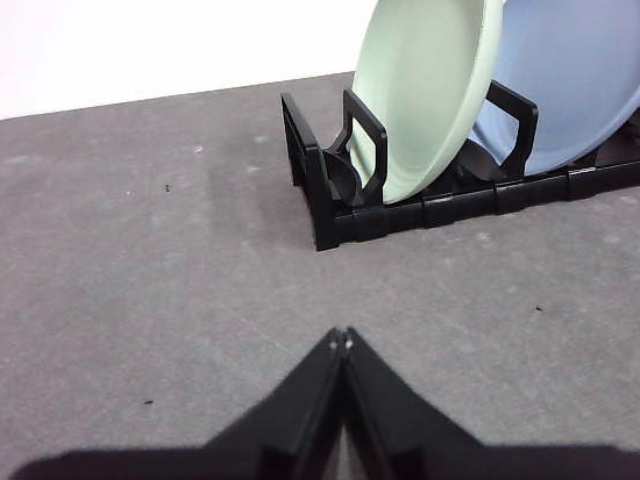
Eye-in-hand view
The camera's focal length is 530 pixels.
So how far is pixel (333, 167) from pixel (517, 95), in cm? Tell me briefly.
The Euclidean distance from pixel (333, 167) to pixel (517, 95) measures 14.8cm.
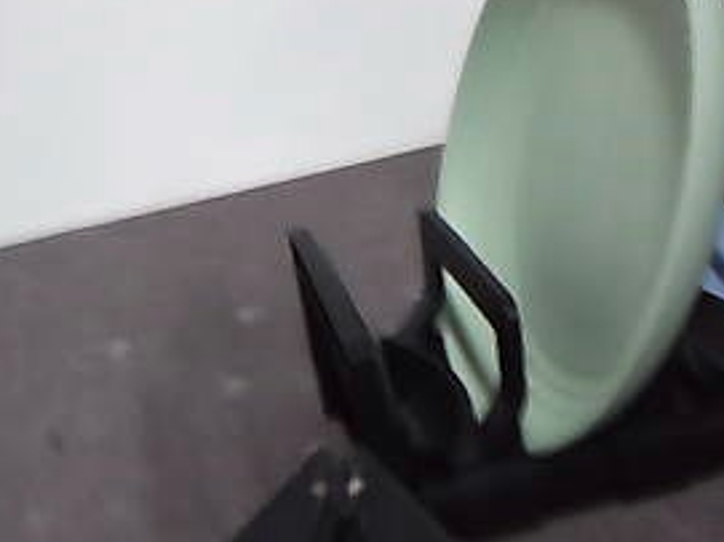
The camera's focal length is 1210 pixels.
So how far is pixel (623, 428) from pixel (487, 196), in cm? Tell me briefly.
The Euclidean distance from pixel (623, 428) to pixel (487, 196) measures 12.2cm.
